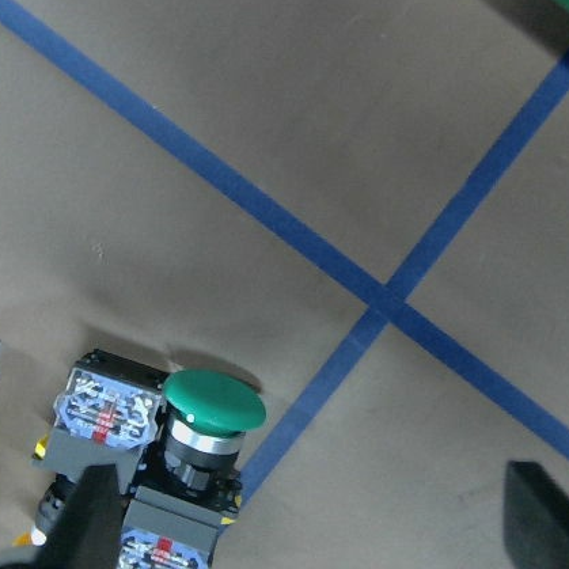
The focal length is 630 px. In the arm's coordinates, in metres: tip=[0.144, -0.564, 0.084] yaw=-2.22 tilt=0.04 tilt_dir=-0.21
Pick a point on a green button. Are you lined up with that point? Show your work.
Green button: at (217, 405)
Going straight down, the gripper lands at: (301, 378)
Gap right in the image ≈ -0.029 m
Gap up in the image ≈ 0.000 m
Image right, in the arm's axes = (cos(yaw), sin(yaw)) = (cos(-2.22), sin(-2.22)) = (-0.605, -0.797)
Image up, in the arm's axes = (-sin(yaw), cos(yaw)) = (0.797, -0.605)
Move = gap right × image right + gap up × image up = -0.029 × (-0.605, -0.797) + 0.000 × (0.797, -0.605) = (0.018, 0.023) m
Goal = tip + move = (0.144, -0.564) + (0.018, 0.023) = (0.162, -0.541) m
Distance to move = √(0.018² + 0.023²) = 0.029 m
Lined up (within 0.02 m)? 0.029 ≥ 0.02, so no
